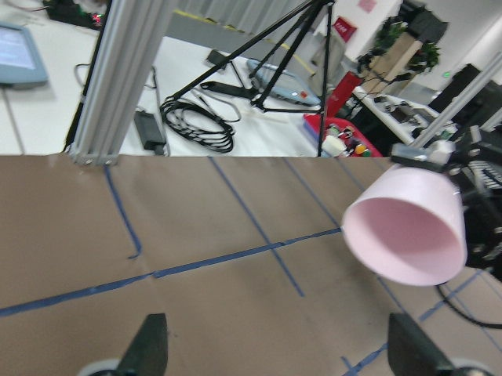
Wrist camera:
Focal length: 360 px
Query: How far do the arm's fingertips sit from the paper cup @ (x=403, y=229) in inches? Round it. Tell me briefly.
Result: Close to 6 inches.
